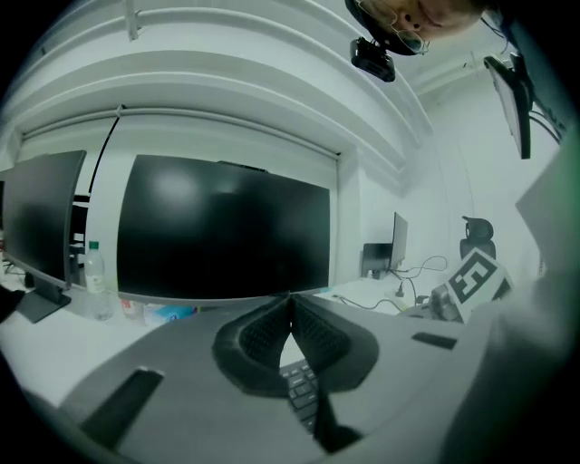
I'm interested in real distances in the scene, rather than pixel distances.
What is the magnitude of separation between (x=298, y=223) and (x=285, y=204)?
59 mm

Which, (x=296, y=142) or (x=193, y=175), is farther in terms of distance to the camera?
(x=296, y=142)

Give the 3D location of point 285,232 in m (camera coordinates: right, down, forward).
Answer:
(-0.013, 0.004, 0.333)

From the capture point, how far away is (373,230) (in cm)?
103.5

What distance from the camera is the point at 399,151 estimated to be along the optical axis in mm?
1293

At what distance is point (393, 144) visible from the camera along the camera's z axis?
4.038 feet

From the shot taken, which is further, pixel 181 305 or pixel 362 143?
pixel 362 143

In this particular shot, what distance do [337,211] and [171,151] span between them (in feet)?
3.959

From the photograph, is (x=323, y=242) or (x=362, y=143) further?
(x=362, y=143)

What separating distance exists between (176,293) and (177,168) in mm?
262

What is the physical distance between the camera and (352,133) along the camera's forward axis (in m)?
0.974

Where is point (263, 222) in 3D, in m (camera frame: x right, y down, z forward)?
(-0.062, -0.019, 0.310)

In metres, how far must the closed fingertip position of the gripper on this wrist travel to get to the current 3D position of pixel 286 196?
0.272

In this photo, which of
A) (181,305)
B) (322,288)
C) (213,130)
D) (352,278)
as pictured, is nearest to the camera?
(181,305)

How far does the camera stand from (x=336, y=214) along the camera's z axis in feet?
3.562

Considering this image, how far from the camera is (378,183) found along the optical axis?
115.5 centimetres

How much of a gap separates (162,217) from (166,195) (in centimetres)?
4.7

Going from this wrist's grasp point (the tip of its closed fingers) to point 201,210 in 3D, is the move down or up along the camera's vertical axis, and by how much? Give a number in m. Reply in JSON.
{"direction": "up", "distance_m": 0.095}

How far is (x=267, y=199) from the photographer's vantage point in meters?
0.319

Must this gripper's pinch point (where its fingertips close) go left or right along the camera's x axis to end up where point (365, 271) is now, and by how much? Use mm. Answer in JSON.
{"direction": "right", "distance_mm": 499}

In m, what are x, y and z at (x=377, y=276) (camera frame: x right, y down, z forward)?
(0.599, 0.318, 0.822)

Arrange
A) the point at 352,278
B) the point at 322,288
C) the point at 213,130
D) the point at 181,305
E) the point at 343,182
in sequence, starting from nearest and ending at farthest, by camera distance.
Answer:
the point at 181,305 < the point at 322,288 < the point at 213,130 < the point at 352,278 < the point at 343,182

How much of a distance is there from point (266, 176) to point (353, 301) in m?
0.579

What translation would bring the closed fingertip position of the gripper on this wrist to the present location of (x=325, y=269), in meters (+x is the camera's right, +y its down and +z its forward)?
(0.095, 0.060, 0.274)

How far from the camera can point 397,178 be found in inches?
57.87

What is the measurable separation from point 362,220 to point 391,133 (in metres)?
1.404

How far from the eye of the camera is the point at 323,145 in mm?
1000
